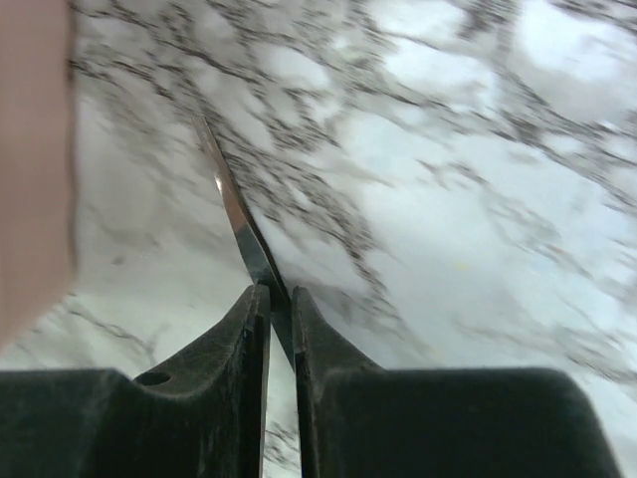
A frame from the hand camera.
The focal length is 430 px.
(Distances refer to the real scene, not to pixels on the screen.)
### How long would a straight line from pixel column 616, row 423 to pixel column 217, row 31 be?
176 mm

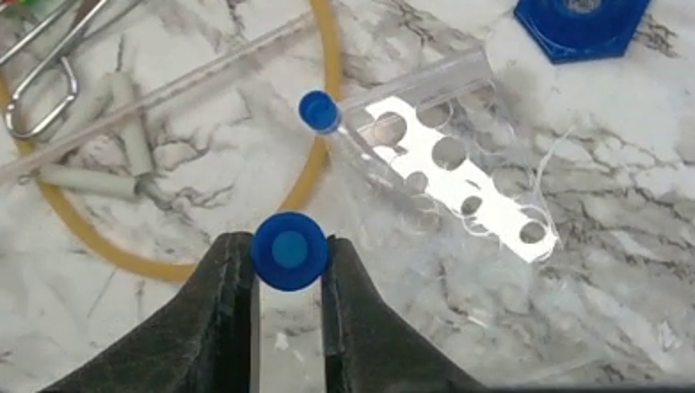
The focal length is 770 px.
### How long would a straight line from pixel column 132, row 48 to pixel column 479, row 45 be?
181 mm

